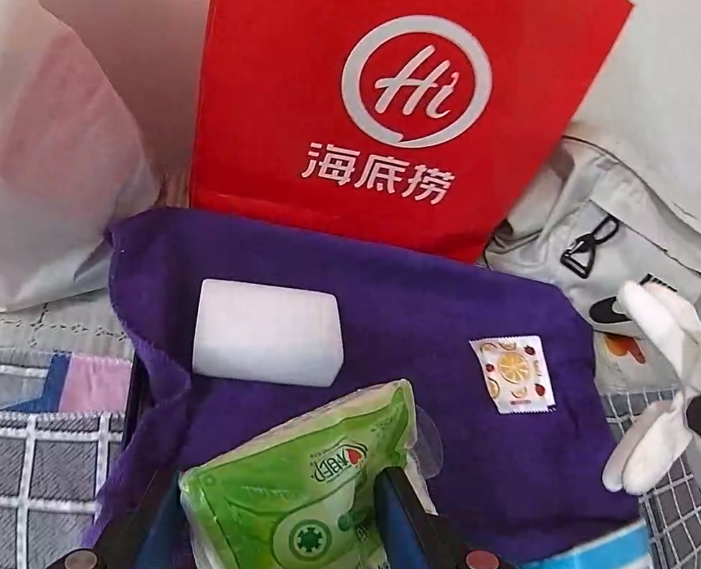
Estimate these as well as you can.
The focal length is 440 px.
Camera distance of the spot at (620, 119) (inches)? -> ~15.5 inches.
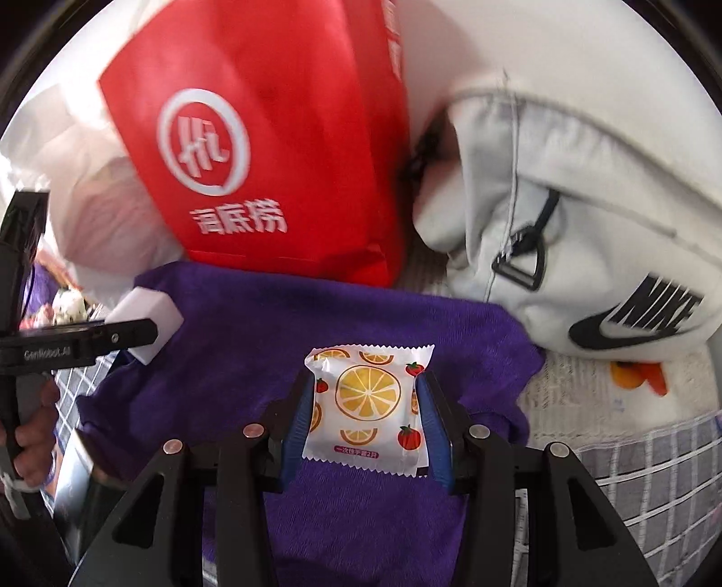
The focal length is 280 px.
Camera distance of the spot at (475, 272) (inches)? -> ~6.8 inches.
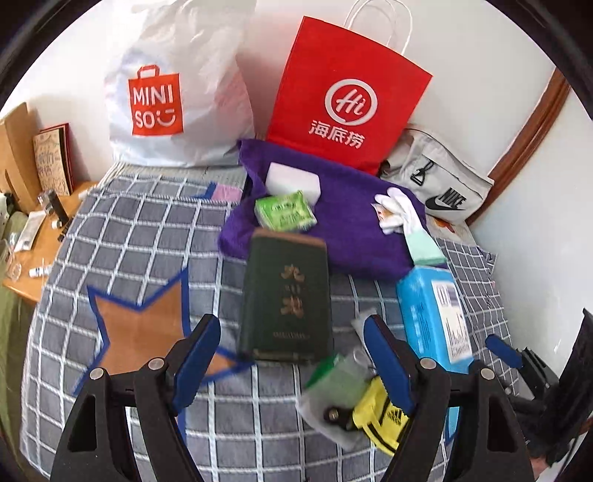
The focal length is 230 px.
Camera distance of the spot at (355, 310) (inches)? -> ~10.9 inches.
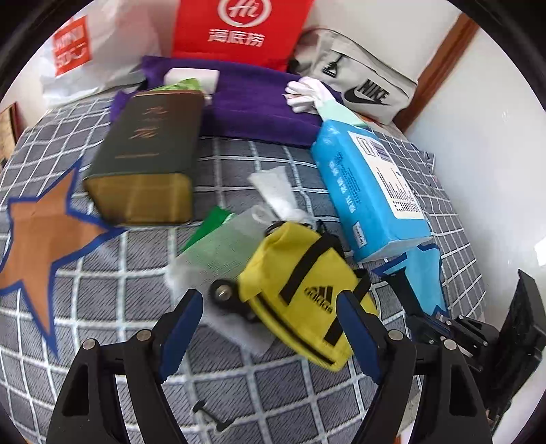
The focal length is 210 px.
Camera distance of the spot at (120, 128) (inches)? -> ~4.4 inches.
